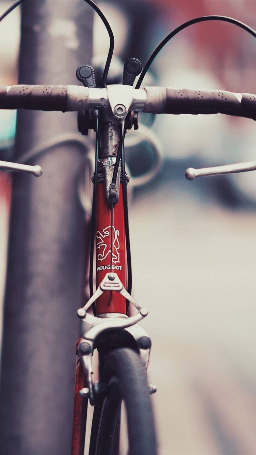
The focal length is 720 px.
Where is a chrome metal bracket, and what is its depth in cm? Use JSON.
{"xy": [107, 325], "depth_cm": 75.1}
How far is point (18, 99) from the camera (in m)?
0.771
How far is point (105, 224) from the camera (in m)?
0.807
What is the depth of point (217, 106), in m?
0.795
